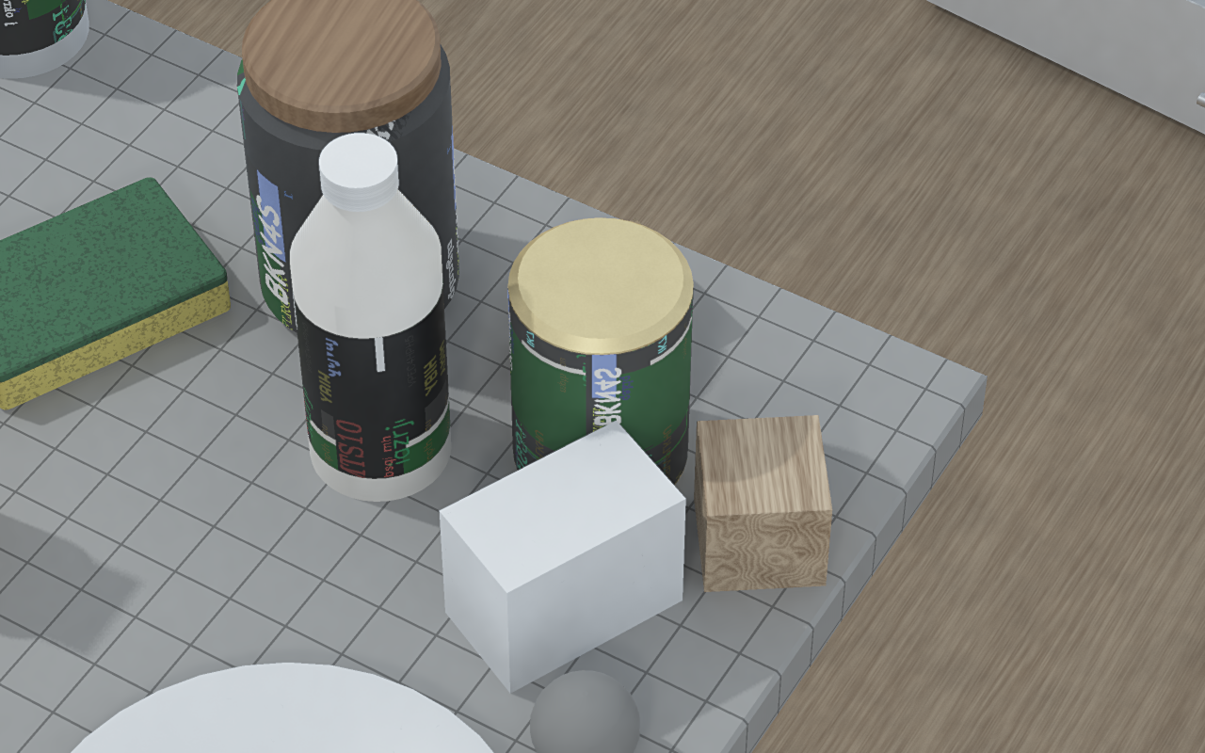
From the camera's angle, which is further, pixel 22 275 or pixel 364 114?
pixel 22 275

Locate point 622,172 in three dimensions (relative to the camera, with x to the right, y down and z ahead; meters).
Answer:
(0.017, -0.172, 2.699)

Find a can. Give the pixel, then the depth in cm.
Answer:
(601,340), 125.3 cm

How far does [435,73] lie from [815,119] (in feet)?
4.769

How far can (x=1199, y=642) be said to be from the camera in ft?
7.788

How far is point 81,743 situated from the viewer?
1239 millimetres

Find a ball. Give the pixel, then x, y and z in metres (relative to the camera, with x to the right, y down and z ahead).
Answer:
[585, 715], at (-0.007, 0.129, 1.218)

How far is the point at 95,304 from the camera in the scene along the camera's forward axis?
1.381 meters

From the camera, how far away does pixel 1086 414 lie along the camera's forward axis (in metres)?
2.521

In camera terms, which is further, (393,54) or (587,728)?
(393,54)

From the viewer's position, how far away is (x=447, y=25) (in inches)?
110.99

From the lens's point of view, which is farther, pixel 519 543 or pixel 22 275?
pixel 22 275

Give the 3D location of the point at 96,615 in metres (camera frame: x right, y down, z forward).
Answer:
(-0.206, 0.097, 1.301)

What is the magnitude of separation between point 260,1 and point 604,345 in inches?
64.85

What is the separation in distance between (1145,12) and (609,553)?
5.030 feet

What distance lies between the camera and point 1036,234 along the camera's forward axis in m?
2.651

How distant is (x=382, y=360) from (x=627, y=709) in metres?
0.172

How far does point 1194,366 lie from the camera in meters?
2.555

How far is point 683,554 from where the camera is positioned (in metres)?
1.284
